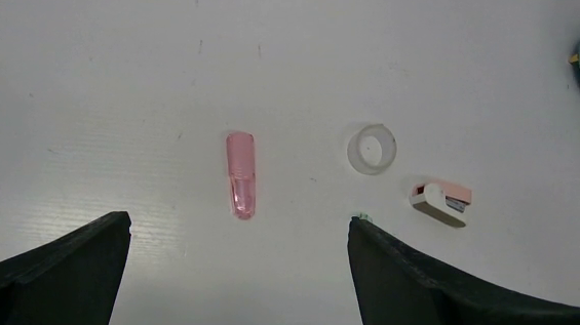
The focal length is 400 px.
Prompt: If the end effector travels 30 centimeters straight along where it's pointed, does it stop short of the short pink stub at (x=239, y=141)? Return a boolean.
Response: false

